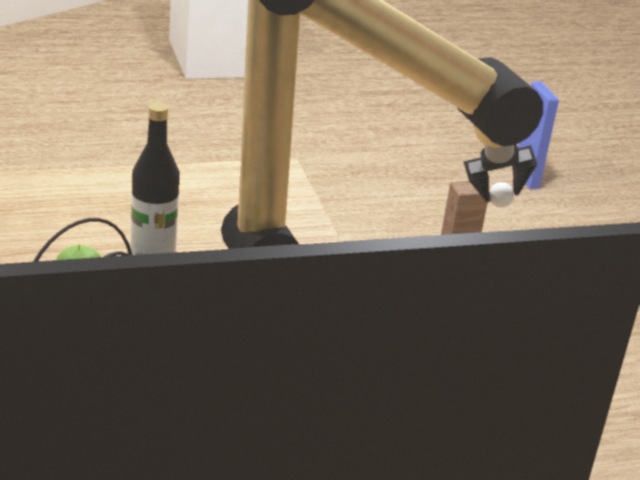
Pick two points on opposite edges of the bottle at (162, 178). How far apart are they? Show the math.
Actual size ≈ 7.3 cm
Endpoints: (132, 178), (179, 179)
Apparent size = sqrt((179 - 132)^2 + (179 - 178)^2) = 47 px
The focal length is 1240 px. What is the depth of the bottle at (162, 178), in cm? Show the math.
Depth = focal length * actual size / apparent size = 1240 * 7.3 / 47 = 192.6 cm
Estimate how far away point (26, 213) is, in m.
2.163
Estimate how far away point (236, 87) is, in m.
4.457
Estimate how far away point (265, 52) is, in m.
1.741
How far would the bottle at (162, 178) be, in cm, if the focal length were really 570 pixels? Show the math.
Depth = focal length * actual size / apparent size = 570 * 7.3 / 47 = 88.5 cm
